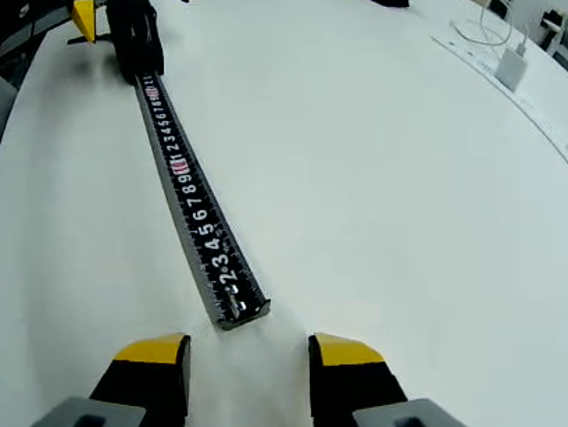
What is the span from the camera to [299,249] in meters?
0.16

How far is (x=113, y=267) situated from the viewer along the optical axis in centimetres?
14.5

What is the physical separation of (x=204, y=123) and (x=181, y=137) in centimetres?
2.9

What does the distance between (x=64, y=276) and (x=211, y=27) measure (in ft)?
1.07

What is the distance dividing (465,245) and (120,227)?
21.9cm

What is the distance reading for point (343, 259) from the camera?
0.16m

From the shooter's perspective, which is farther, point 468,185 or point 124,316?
point 468,185

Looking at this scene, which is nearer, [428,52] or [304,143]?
[304,143]

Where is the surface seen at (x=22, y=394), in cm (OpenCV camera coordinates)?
(-14.2, 10.9, 9.4)

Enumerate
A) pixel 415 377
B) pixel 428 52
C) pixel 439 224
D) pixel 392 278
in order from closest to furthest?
1. pixel 415 377
2. pixel 392 278
3. pixel 439 224
4. pixel 428 52

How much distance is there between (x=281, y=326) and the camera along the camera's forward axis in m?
0.14

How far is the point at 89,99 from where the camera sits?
0.744ft

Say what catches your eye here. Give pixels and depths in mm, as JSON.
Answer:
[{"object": "black numbered metal blade", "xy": [196, 212], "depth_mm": 154}]

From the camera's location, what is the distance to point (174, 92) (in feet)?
0.75

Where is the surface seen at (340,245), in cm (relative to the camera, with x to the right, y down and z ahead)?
(3.2, 1.8, 16.3)

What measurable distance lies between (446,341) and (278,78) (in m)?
0.24

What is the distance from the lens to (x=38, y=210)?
0.520ft

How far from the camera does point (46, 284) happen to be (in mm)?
133
